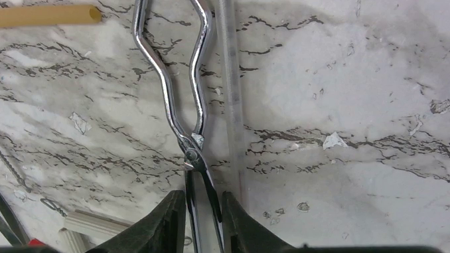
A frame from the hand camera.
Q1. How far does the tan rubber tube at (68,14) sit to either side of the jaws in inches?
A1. Left 2.2 inches.

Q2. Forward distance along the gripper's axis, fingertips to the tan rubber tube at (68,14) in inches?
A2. 1.8 inches.

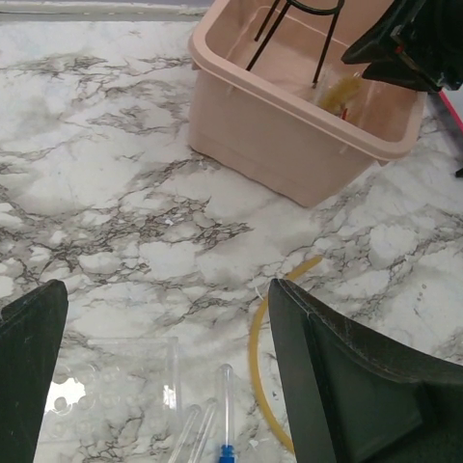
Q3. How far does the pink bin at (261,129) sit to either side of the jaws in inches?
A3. Right 3.0 inches.

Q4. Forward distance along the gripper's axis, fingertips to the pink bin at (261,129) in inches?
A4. 9.8 inches.

